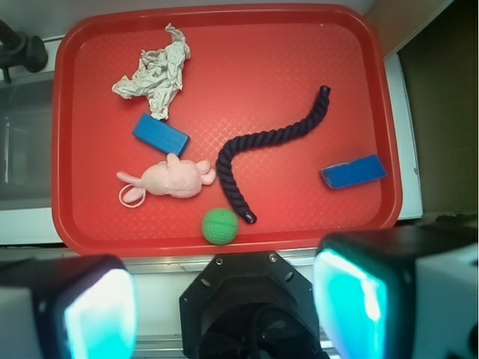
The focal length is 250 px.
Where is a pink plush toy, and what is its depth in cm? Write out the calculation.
Pixel: (172, 180)
Opposite edges: (121, 180), (216, 172)
Span in pixels = √((216 − 121)² + (180 − 172)²) = 95 px
Physical span ≈ 10.2 cm
Depth = focal length × physical span / span in pixels = 250 × 10.2 / 95 = 26.8 cm
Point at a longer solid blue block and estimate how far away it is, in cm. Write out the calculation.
Pixel: (159, 134)
Opposite edges: (138, 123), (184, 149)
Span in pixels = √((184 − 138)² + (149 − 123)²) = 53 px
Physical span ≈ 6.1 cm
Depth = focal length × physical span / span in pixels = 250 × 6.1 / 53 = 28.8 cm
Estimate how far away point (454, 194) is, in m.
0.25
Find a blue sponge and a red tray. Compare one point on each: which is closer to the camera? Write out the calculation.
Blue sponge: pixel (354, 172), depth ≈ 26.8 cm
Red tray: pixel (224, 53), depth ≈ 29.5 cm
Depths: 26.8 < 29.5
Closer: blue sponge
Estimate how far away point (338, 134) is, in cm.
28.7
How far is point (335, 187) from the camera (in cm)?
26.6
